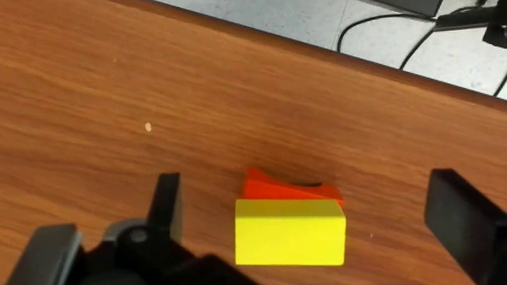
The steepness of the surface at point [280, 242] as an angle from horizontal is 7°.
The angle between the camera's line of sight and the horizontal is 79°.
